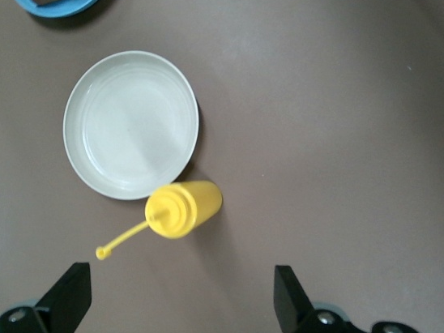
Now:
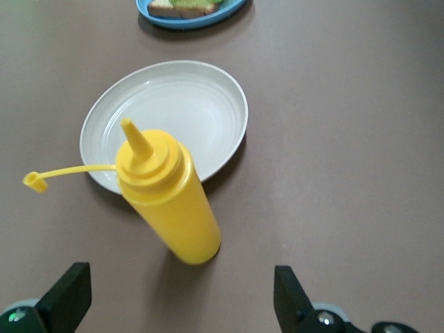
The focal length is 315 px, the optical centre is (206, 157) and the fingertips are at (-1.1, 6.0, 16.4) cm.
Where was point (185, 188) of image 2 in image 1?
[197, 215]
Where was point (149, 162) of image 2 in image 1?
[171, 219]
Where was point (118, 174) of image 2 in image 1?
[156, 233]
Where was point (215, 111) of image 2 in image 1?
[160, 89]
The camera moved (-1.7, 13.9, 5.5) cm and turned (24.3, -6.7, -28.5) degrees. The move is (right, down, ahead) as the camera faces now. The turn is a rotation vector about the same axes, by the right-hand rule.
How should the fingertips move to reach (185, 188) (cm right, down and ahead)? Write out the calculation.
Match in image 1: (197, 215)
Lens distortion: small
Without the rotation = (197, 215) rotated by (-24.3, 6.7, 28.5) degrees = (166, 364)
Shift in y = 364 − 188 = 176 px
Pixels from centre = 364 − 157 = 207 px
Depth = (focal length × move down − pixels from centre × move ahead) ÷ shift = (315 × 13.9 − 207 × 5.5) ÷ 176 = (4378.5 − 1138.5) ÷ 176 = 3240 ÷ 176 = 18.4 cm
Right of the camera = (x − centre x) × depth ÷ focal length = (185 − 206) × 18.4 ÷ 315 = -1.2 cm
Down from the camera = (y − centre y) × depth ÷ focal length = (188 − 157) × 18.4 ÷ 315 = 1.8 cm
From the fingertips = (right, down, depth) − fingertips = (-1.2, 1.8, 18.4) − (-1.1, 6.0, 16.4) = (-0.1, -4.2, 2.0) cm
Is that point where the fingertips would close? no
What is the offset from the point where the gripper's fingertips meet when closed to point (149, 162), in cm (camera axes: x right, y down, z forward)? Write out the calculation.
Match in image 1: (171, 219)
Lens distortion: small
Without the rotation = (171, 219) rotated by (-24.3, 6.7, 28.5) degrees = (138, 351)
Shift in y = 351 − 162 = 189 px
Pixels from centre = 351 − 157 = 194 px
Depth = (focal length × move down − pixels from centre × move ahead) ÷ shift = (315 × 13.9 − 194 × 5.5) ÷ 189 = (4378.5 − 1067) ÷ 189 = 3311.5 ÷ 189 = 17.5 cm
Right of the camera = (x − centre x) × depth ÷ focal length = (149 − 206) × 17.5 ÷ 315 = -3.2 cm
Down from the camera = (y − centre y) × depth ÷ focal length = (162 − 157) × 17.5 ÷ 315 = 0.3 cm
From the fingertips = (right, down, depth) − fingertips = (-3.2, 0.3, 17.5) − (-1.1, 6.0, 16.4) = (-2.1, -5.7, 1.1) cm
Is that point where the fingertips would close? no
